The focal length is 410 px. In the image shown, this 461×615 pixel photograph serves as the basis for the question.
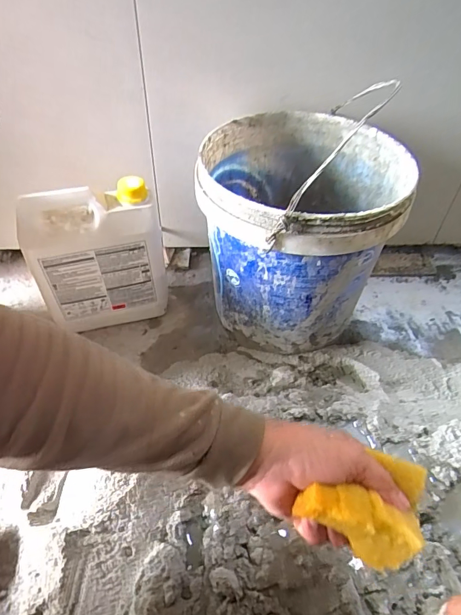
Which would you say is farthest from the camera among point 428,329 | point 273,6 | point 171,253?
point 171,253

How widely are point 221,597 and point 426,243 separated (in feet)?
2.623

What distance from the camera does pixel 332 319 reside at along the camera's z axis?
0.659 m

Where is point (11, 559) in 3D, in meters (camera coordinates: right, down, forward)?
(-0.257, 0.296, 0.485)

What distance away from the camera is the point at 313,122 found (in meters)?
0.685

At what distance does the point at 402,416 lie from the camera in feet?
2.002

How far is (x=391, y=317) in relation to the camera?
0.811 m

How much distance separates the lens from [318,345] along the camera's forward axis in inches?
27.71

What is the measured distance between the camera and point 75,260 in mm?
635

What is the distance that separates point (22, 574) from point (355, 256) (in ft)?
1.803

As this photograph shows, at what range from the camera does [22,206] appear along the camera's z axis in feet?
1.937

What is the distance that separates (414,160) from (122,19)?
0.464 m

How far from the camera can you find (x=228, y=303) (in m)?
0.682

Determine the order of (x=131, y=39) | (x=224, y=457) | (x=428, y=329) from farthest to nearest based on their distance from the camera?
(x=428, y=329), (x=131, y=39), (x=224, y=457)

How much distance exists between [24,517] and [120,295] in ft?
1.148

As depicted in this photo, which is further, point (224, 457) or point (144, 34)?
point (144, 34)

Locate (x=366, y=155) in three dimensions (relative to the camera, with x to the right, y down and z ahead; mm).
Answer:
(222, -248, 674)

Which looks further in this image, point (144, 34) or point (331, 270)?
point (144, 34)

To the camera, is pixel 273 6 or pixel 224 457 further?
pixel 273 6

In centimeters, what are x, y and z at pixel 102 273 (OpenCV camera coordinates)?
(-20.7, -5.4, 66.5)

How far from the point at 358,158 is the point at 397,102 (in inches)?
7.76

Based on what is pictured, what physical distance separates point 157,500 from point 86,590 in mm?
109

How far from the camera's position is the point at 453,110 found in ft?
2.549
